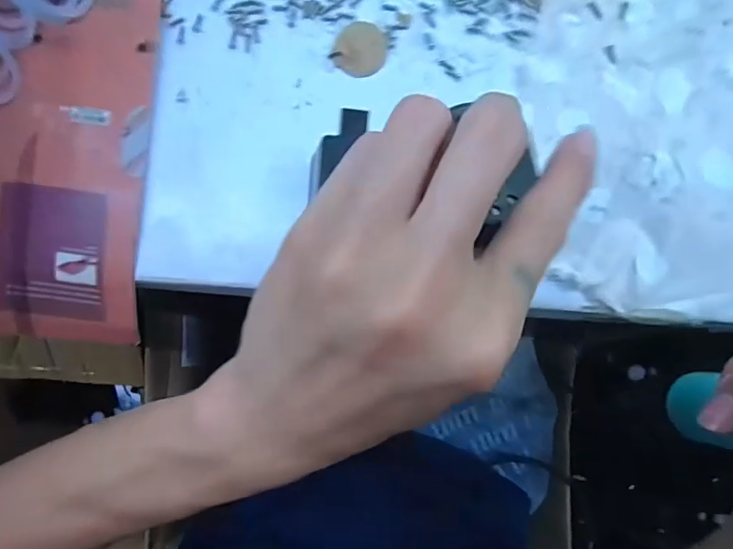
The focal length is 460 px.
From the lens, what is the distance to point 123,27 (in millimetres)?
253

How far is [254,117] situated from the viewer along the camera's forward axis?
26.0cm

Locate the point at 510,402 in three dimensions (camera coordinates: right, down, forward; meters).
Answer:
(0.133, 0.121, 0.432)

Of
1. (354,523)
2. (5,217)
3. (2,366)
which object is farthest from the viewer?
(2,366)

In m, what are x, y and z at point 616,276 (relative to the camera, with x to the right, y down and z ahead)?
(0.134, 0.002, 0.259)

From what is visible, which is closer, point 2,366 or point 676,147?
point 676,147

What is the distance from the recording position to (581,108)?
0.839 feet

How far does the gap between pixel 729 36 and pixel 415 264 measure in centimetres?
26.4

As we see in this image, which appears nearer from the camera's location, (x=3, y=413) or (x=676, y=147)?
(x=676, y=147)

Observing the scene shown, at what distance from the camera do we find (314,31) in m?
0.261

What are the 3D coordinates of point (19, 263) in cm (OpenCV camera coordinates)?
(-20.6, -0.6, 25.4)

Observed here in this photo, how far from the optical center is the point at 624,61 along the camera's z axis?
257mm

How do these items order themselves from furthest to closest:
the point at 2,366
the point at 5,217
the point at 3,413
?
the point at 3,413
the point at 2,366
the point at 5,217

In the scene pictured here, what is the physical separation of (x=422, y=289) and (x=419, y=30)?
0.207 metres

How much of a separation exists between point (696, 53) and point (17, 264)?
0.393 m

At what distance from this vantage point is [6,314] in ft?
0.856

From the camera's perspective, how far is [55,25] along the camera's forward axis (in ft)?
0.827

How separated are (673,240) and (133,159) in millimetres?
298

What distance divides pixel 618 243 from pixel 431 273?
193 mm

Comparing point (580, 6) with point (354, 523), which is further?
point (354, 523)

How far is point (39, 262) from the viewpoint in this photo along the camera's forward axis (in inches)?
10.06

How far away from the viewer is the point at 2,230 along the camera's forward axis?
0.828 ft

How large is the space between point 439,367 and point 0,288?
27.8 cm
